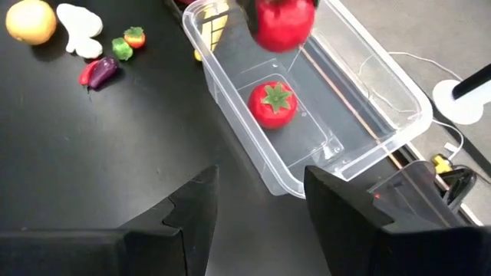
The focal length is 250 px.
To reach the fruit at pixel (133, 37) from the image centre, should the gripper move towards or away from the image's left edge? -> towards
If the photo is flipped horizontally, on which side of the red tomato at pixel (273, 103) would the fruit at pixel (133, 37) appear: right or left? -> right
If the photo is rotated 90 degrees clockwise, which ends up farther right: the red tomato at pixel (273, 103) or the fruit at pixel (133, 37)? -> the fruit
